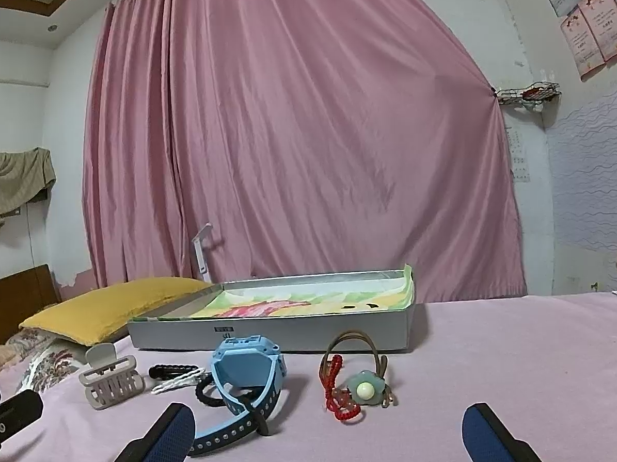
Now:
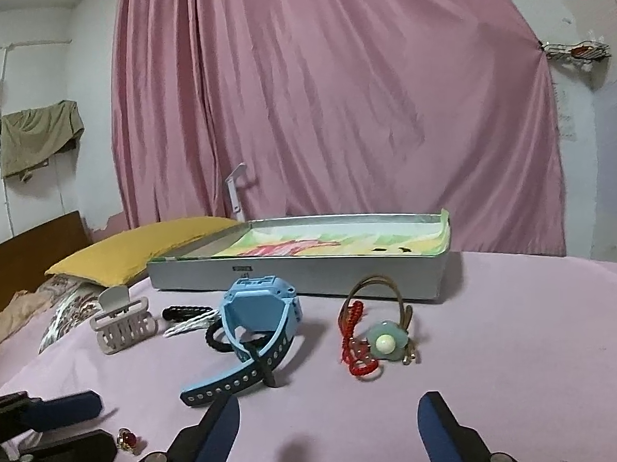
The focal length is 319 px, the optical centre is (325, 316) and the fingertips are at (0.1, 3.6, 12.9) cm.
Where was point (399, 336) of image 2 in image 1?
[377, 383]
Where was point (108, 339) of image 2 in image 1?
[98, 394]
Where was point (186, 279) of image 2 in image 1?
[167, 338]
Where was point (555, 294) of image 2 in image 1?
[515, 333]
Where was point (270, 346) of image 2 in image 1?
[262, 399]
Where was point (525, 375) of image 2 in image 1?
[494, 405]
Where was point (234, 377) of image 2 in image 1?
[230, 427]
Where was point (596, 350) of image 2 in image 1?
[557, 377]
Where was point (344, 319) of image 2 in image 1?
[325, 372]
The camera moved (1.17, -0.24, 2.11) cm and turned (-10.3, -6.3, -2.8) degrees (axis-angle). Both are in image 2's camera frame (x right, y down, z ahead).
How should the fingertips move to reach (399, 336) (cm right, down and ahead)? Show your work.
In image 1: (377, 383)
Lens distortion: small
Without the rotation = (377, 383) rotated by (10.3, 6.3, 2.8) degrees = (410, 329)
Disparity in x = 410 - 399 = 11 px
Pixels from centre = 410 - 325 = 85 px
Depth = (focal length * move right - pixels from centre * move ahead) / disparity = (319 * 1.17 - 85 * 2.11) / 11 = (373.23 - 179.35) / 11 = 193.88 / 11 = 17.6 cm
Right of the camera: about 4.2 cm
Down from the camera: about 1.2 cm
From the fingertips = (right, down, depth) - fingertips = (4.2, 1.2, 17.6) - (0.1, 3.6, 12.9) = (4.1, -2.4, 4.7) cm
Is that point where the fingertips would close? no
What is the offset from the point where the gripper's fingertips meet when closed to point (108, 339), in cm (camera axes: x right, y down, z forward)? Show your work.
In image 1: (98, 394)
Lens distortion: too large to triangulate
Depth: about 22.9 cm
Right of the camera: about -18.8 cm
Down from the camera: about 2.0 cm
From the fingertips = (right, down, depth) - fingertips = (-18.8, 2.0, 22.9) - (0.1, 3.6, 12.9) = (-18.9, -1.6, 10.0) cm
Is that point where the fingertips would close? no
